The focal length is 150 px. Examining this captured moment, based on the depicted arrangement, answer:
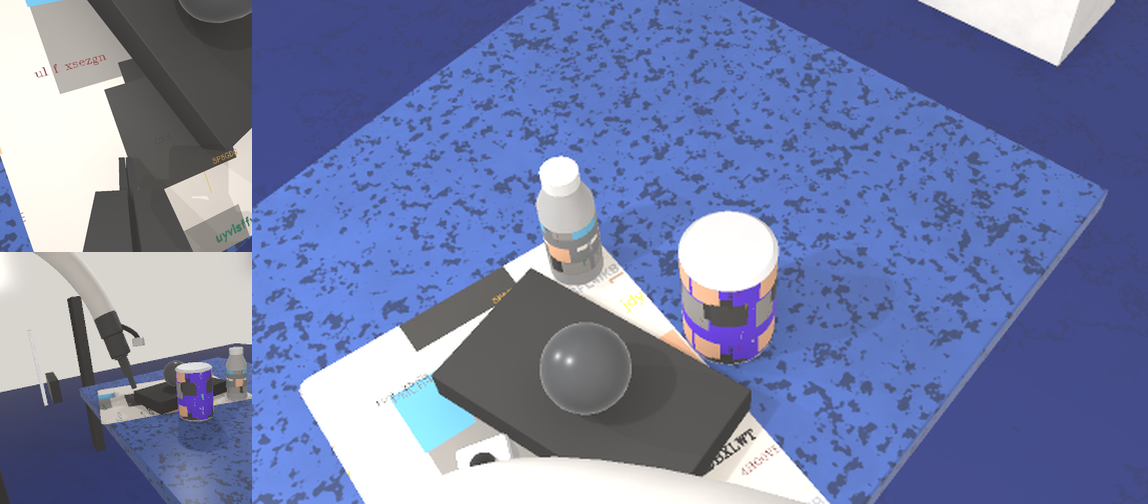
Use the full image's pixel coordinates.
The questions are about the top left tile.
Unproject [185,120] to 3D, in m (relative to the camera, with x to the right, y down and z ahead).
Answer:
(0.052, -0.005, 0.133)

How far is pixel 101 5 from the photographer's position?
0.395 ft

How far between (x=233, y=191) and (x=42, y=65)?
8.04 inches

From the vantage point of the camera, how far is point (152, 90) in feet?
0.456

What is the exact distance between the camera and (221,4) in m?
0.082

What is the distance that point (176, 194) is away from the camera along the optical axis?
13.8 centimetres

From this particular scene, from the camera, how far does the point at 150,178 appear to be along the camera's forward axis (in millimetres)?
134

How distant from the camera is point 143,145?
0.135 meters

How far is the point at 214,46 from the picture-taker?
117mm

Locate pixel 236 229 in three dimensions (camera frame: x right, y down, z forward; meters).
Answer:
(0.104, 0.097, 0.145)

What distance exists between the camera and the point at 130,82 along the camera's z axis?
0.447 ft

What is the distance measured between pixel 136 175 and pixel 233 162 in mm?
96

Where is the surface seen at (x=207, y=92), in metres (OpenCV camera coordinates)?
(0.060, -0.025, 0.114)

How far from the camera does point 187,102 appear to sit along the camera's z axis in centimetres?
11.4

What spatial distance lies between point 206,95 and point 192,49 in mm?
35

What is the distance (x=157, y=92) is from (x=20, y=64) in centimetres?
11.6

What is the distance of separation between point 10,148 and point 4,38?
0.087 m
